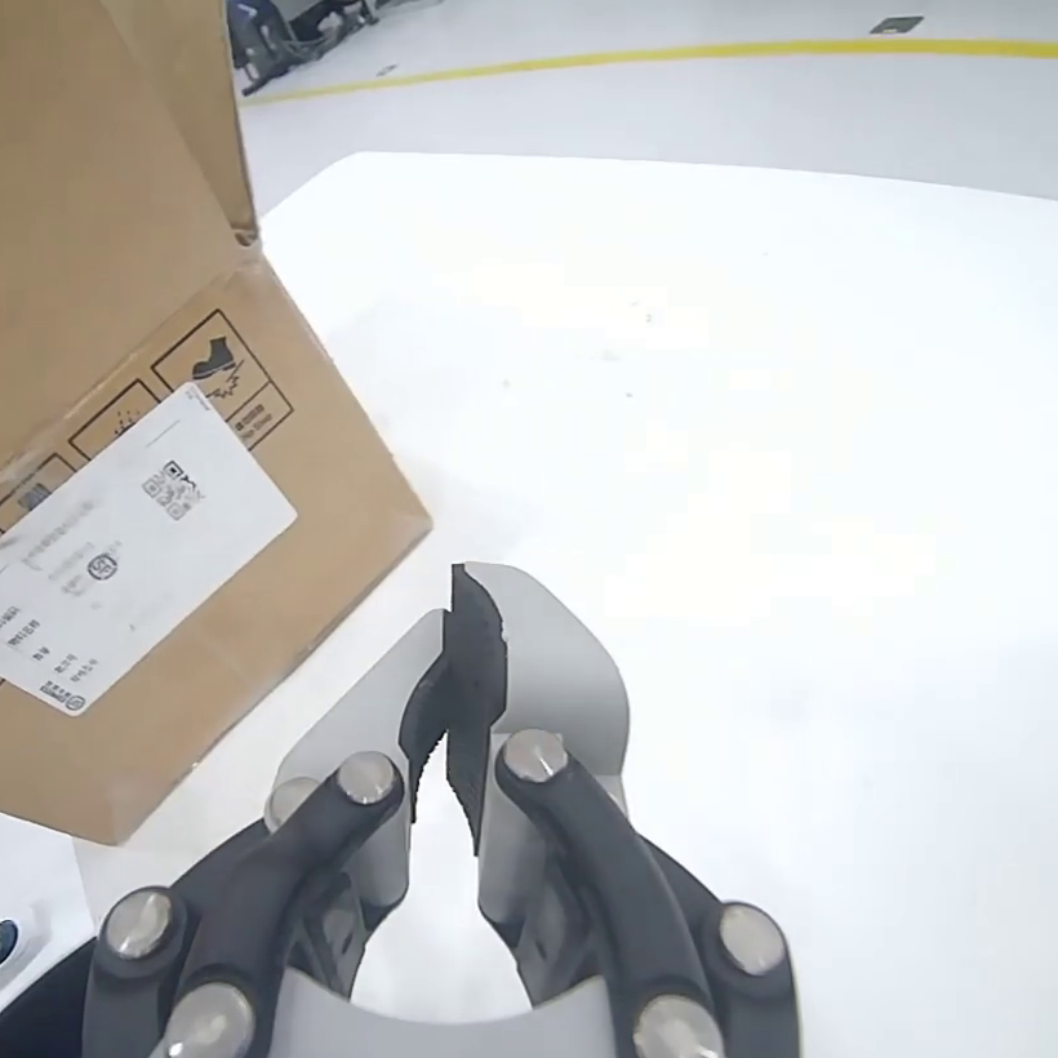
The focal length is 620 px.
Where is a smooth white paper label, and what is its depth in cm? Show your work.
Location: (109, 552)
Edge pixels: (47, 496), (166, 638)
Span in the image = √((166 - 47)² + (638 - 496)²) = 185 px
Real span ≈ 7.6 cm
Depth = focal length × real span / span in the image = 620 × 7.6 / 185 = 25.5 cm
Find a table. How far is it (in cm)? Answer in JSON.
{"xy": [818, 470], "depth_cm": 26.4}
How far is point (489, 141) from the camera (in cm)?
217.5
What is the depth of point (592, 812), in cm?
7.7
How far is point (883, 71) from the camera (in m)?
1.48
